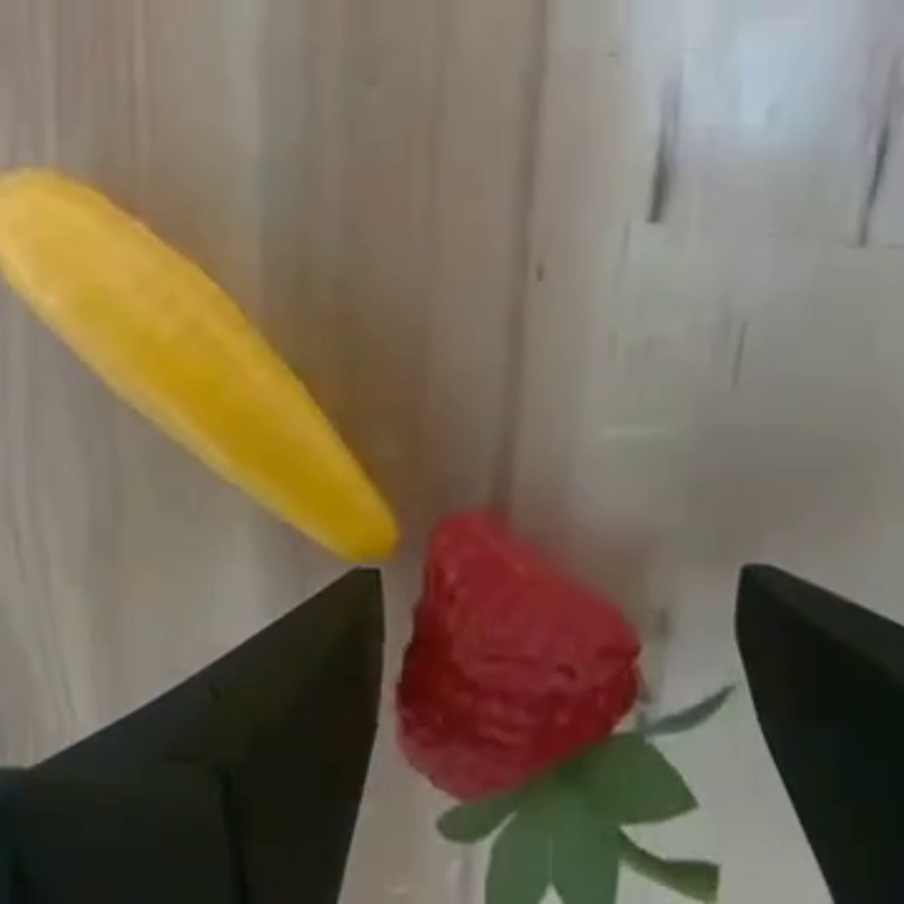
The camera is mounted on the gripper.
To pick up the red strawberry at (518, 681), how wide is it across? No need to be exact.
3 centimetres
